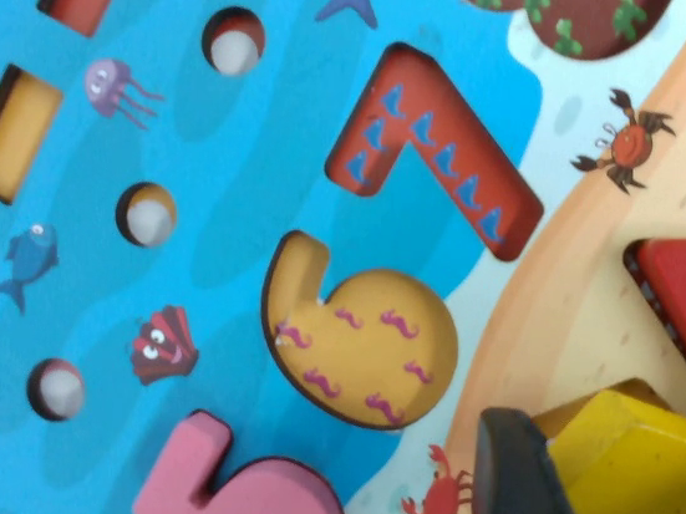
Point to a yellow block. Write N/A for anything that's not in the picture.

649,476

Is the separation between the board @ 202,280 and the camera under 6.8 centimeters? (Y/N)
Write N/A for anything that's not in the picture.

N

